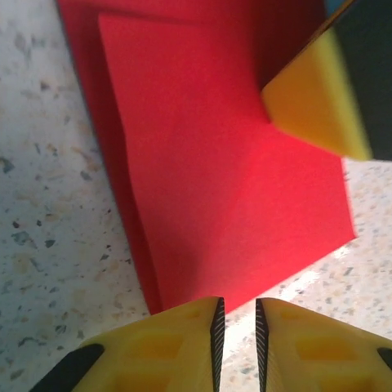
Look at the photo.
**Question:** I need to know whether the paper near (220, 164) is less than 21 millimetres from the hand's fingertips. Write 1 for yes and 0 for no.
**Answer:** 0

